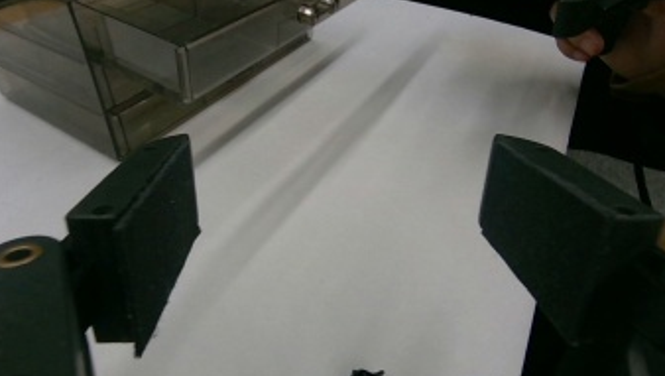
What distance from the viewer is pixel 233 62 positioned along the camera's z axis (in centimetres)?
21.9

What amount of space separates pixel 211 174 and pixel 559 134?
0.258 meters

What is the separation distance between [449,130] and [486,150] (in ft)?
0.101

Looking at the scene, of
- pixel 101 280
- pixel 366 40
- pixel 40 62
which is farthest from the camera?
pixel 366 40

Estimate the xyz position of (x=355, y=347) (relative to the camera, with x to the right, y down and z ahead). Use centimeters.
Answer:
(1.0, 7.1, 19.2)

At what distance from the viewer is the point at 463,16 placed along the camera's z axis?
0.490m

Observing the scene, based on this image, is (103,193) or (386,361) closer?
(103,193)

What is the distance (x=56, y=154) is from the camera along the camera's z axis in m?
0.269

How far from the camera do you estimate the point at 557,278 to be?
0.087 meters

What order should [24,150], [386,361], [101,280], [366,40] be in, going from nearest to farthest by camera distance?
[101,280]
[386,361]
[24,150]
[366,40]

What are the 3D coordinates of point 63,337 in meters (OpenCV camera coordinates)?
(-0.034, 0.019, 0.052)

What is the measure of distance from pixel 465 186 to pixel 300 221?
0.112m

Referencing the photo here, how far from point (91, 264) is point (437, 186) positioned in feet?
0.765

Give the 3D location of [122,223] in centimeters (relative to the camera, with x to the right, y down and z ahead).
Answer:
(-3.6, 0.6, 7.0)

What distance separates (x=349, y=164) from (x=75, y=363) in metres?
0.242

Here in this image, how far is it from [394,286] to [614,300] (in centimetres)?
14.2

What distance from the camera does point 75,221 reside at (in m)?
0.069

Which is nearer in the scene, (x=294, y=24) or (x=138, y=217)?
(x=138, y=217)

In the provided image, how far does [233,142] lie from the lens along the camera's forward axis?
0.292 metres

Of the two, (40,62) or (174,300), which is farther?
(40,62)

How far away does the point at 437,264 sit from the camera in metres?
0.231

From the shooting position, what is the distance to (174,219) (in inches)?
3.64

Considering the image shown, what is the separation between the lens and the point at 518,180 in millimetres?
97
